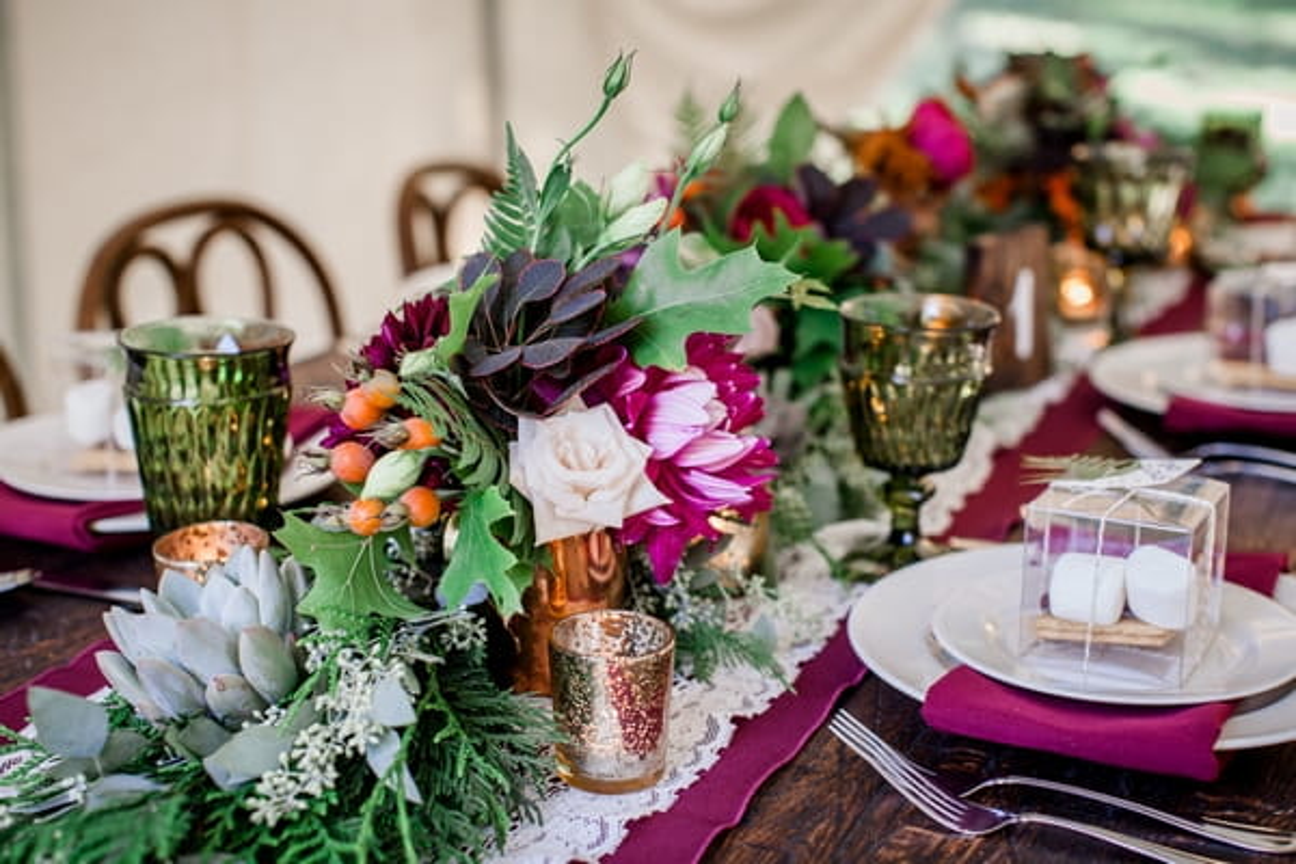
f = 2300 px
camera-to-silver fork at pixel (1165, 817) distance - 100 centimeters
the green goblet at pixel (912, 396) distance from lens - 126 centimeters
the burgundy napkin at pixel (1096, 722) camera range - 105 centimeters
the silver fork at pixel (1165, 817)–the burgundy napkin at pixel (1096, 722) distance - 6 centimeters
farther from viewpoint point (914, 376) vs point (366, 599) - point (914, 376)
spatial distance point (366, 599) to the green goblet at pixel (912, 396) - 37 centimeters
point (817, 651) depth (from camera) - 120 centimeters
distance from camera to point (106, 461) - 142 centimeters
